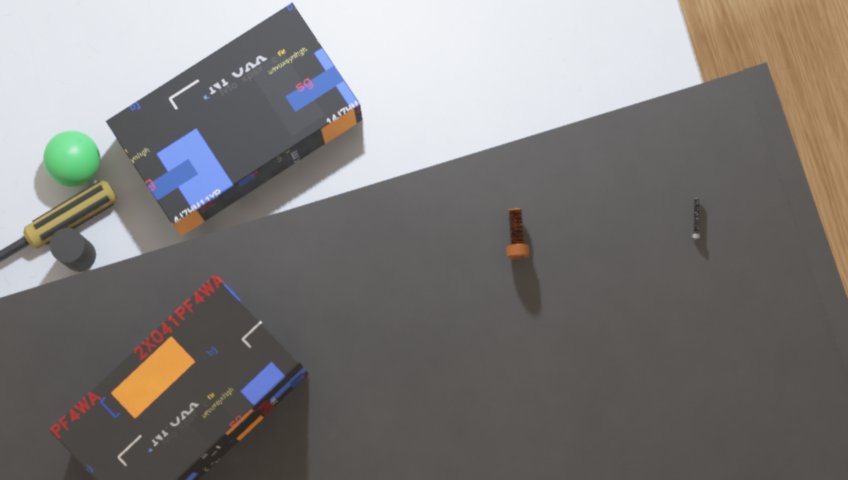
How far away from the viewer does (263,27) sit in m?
1.50

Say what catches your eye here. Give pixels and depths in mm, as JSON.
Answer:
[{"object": "box", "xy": [236, 119], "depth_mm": 1485}, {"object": "screwdriver", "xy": [64, 217], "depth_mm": 1515}]

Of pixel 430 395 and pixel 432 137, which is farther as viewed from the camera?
pixel 432 137

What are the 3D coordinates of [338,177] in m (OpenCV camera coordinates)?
(-0.066, -0.048, 1.539)

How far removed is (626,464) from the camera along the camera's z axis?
1.11 metres

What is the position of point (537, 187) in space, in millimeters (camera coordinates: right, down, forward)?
(64, -30, 1135)

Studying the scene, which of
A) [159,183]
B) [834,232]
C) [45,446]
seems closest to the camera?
[45,446]

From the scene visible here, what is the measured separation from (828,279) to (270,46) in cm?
52.8

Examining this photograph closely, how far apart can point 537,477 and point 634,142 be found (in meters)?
0.20

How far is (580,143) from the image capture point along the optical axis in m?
1.14

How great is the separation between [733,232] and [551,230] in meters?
0.10

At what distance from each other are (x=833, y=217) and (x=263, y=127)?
3.612 feet

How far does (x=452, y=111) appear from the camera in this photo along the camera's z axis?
1546 millimetres

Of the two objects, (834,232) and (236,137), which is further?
(834,232)

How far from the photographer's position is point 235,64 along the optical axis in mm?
1491

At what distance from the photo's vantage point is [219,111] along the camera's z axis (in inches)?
58.51

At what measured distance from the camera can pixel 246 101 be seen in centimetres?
148.7

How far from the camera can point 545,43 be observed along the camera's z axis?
5.098ft
